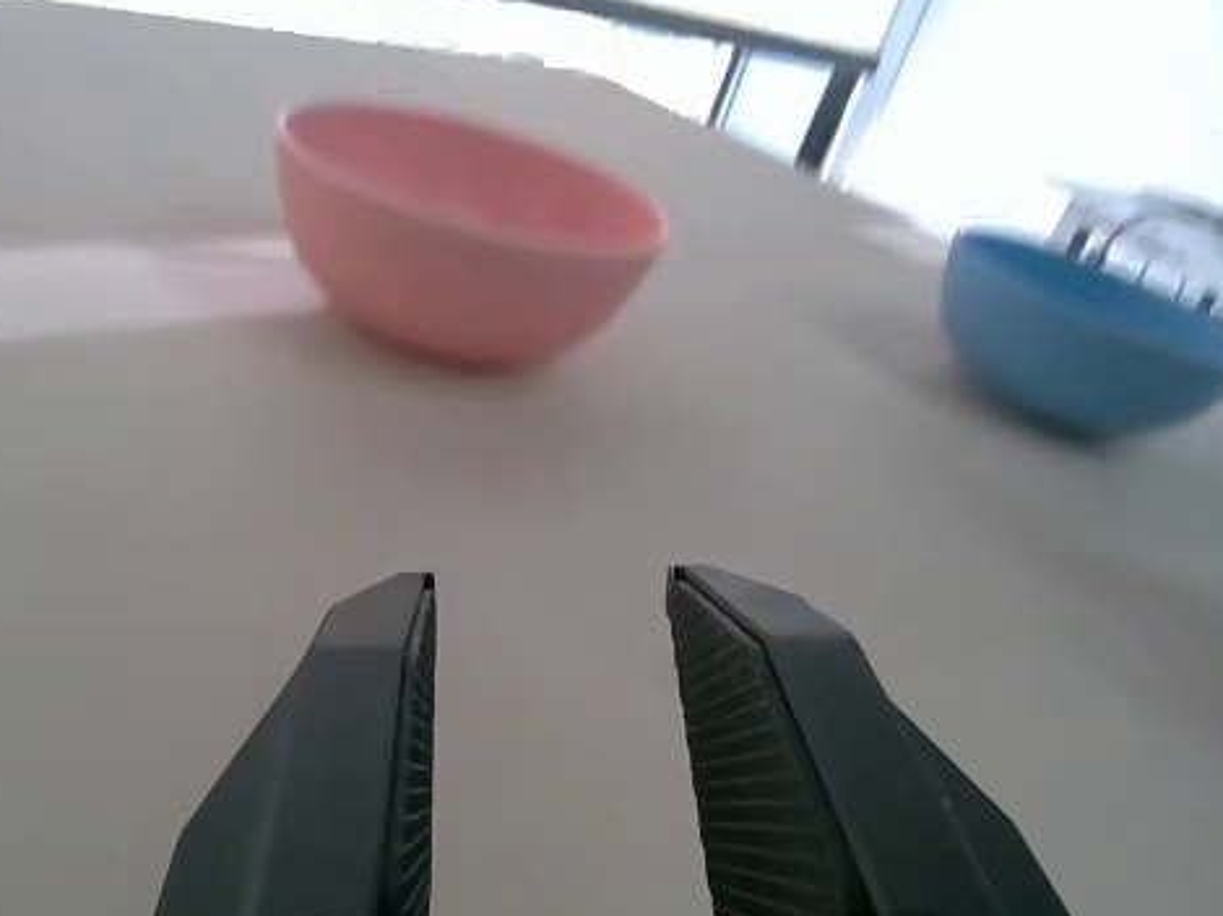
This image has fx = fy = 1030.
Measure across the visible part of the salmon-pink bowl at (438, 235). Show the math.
Actual size ≈ 12.6 cm
Opposite edges: (279, 182), (627, 298)
Size in pixels = √((627 − 279)² + (298 − 182)²) = 367 px
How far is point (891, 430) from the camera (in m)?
0.436
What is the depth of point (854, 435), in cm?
42.3
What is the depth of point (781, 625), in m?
0.079
